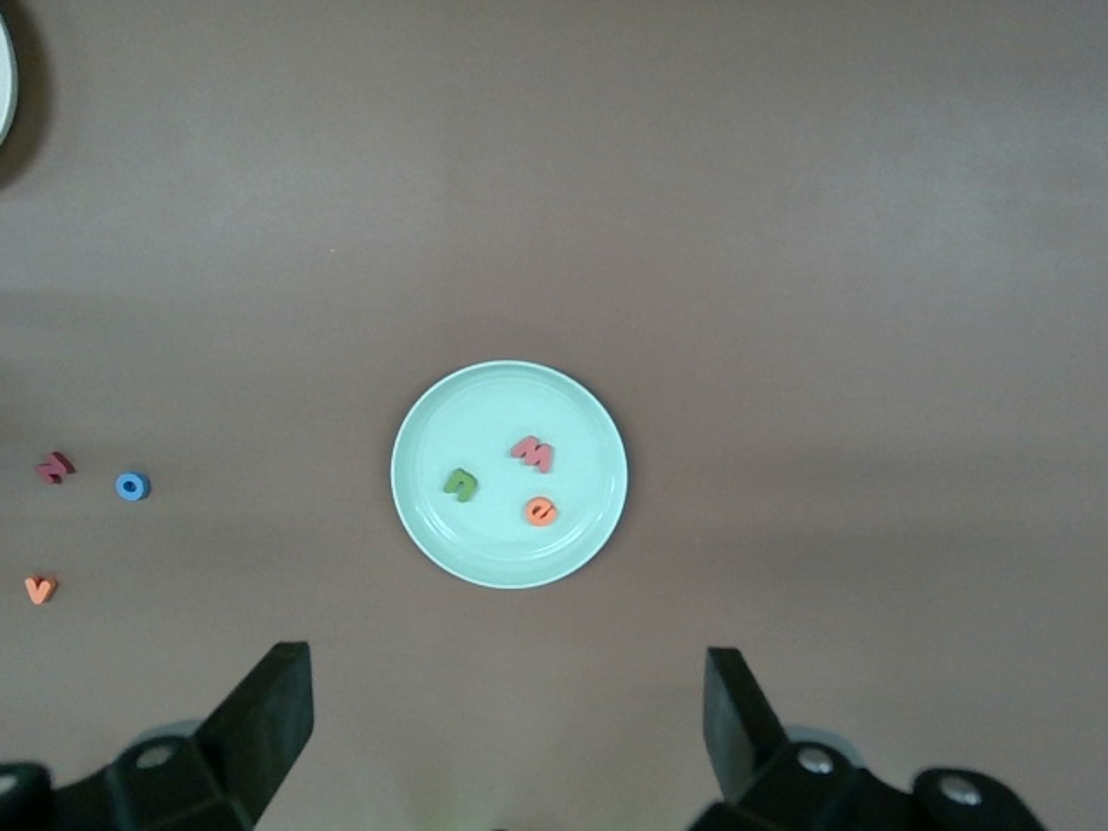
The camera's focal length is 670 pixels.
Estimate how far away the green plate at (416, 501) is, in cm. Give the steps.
Real size ≈ 19.8 cm
Edge pixels: (404, 422), (615, 527)
Size in pixels = √((615 − 404)² + (527 − 422)²) = 236 px
Depth = focal length × real size / size in pixels = 670 × 19.8 / 236 = 56.2 cm
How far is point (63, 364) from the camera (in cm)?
57.8
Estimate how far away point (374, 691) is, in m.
0.626
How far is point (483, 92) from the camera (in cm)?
53.2
